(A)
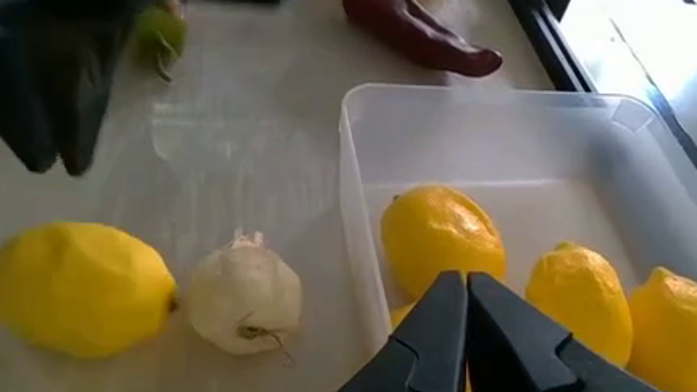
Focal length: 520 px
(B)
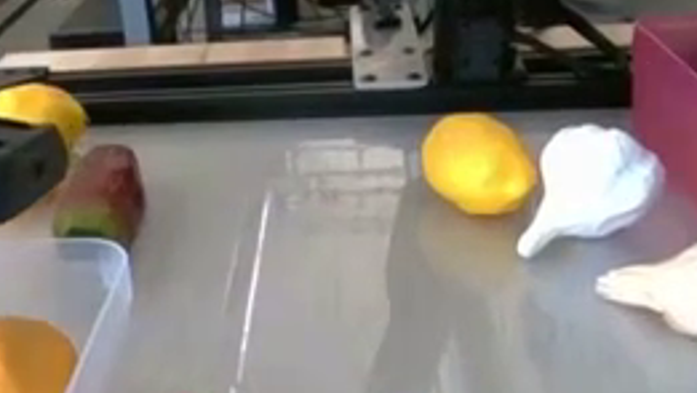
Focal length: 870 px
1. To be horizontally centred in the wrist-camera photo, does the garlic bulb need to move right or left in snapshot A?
right
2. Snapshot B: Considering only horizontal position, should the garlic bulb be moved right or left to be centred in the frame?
left
